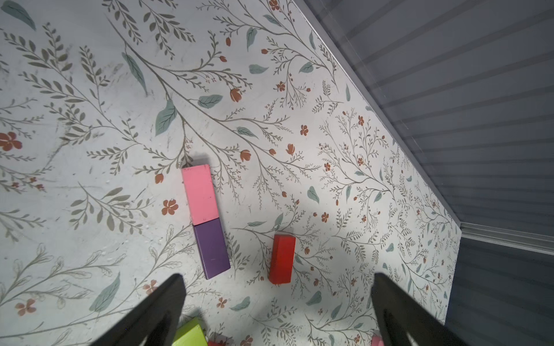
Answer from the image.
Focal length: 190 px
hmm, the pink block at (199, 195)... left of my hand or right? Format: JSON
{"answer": "left"}
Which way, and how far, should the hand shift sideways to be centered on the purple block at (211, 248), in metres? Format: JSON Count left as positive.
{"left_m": 0.07}
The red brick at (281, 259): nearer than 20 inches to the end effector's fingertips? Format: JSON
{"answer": true}
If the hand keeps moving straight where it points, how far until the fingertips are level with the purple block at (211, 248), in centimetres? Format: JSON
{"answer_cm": 10}
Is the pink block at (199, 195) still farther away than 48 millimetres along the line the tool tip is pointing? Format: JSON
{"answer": true}
